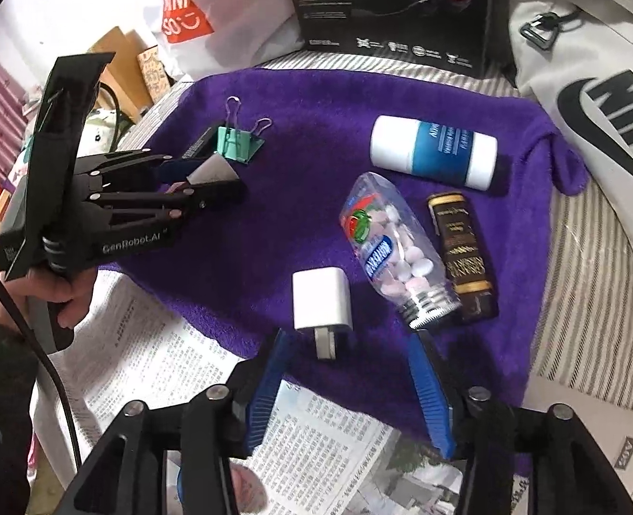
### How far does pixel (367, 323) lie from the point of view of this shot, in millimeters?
154 mm

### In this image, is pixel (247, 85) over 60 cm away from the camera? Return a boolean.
false

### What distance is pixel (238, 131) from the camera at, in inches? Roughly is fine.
9 in

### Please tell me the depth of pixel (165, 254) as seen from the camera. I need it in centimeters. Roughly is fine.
22 cm

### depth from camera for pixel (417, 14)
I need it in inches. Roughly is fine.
8 in

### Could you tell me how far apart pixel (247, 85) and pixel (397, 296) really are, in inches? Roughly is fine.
10 in

